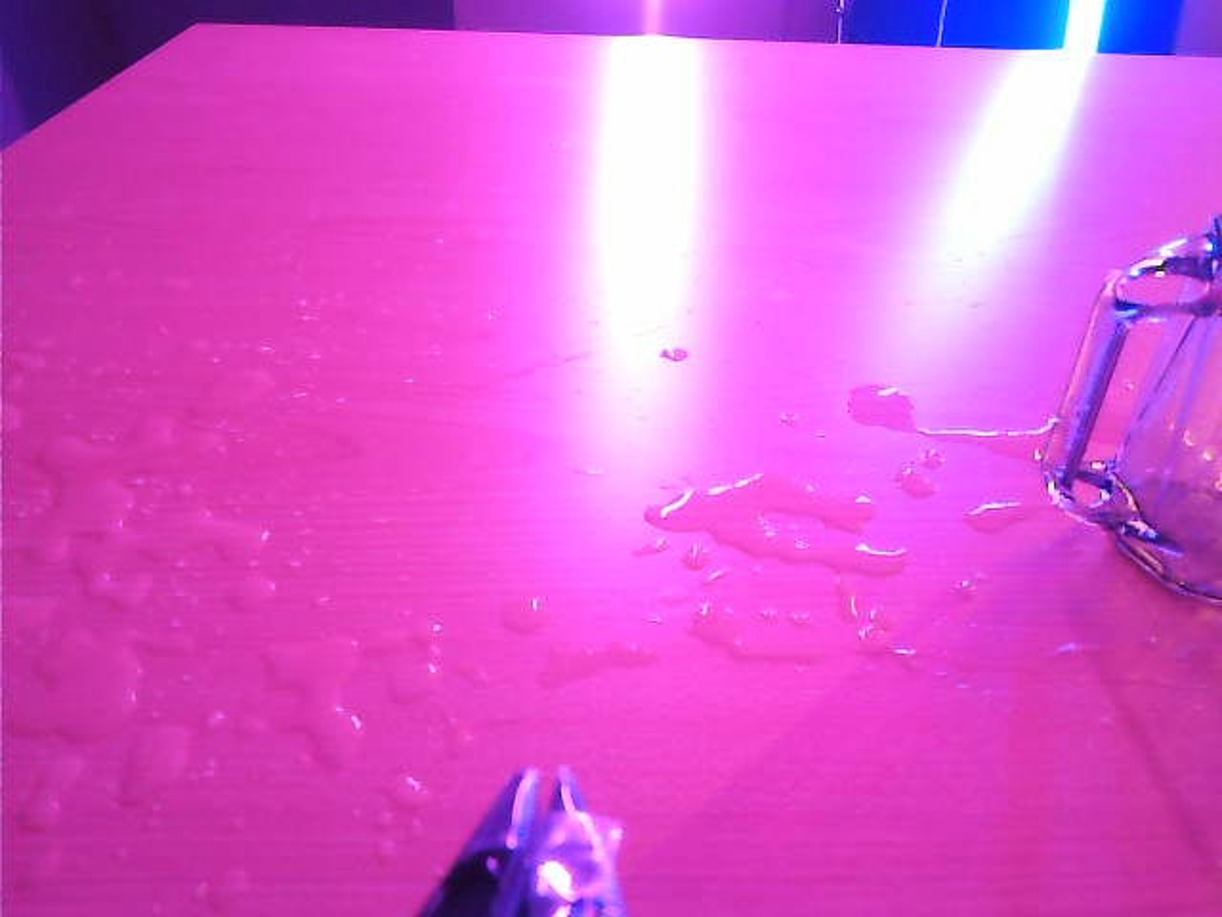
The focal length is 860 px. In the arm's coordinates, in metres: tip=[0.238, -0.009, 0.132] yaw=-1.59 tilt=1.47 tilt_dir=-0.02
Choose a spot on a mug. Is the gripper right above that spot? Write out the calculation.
Mug: pixel (1131, 459)
Where the gripper would land: below the picture
Error right in the picture: about 0.170 m
Error up in the picture: about 0.174 m
Picture right, in the arm's axes = (cos(yaw), sin(yaw)) = (cos(-1.59), sin(-1.59)) = (-0.019, -1.000)
Picture up, in the arm's axes = (-sin(yaw), cos(yaw)) = (1.000, -0.019)
Move = error right * picture right + error up * picture up = 0.170 * (-0.019, -1.000) + 0.174 * (1.000, -0.019) = (0.171, -0.173) m
Goal = tip + move = (0.238, -0.009) + (0.171, -0.173) = (0.409, -0.182) m
Length of the move = sqrt(0.171^2 + (-0.173)^2) = 0.243 m
Lined up (within 0.02 m)? 0.243 >= 0.02, so no
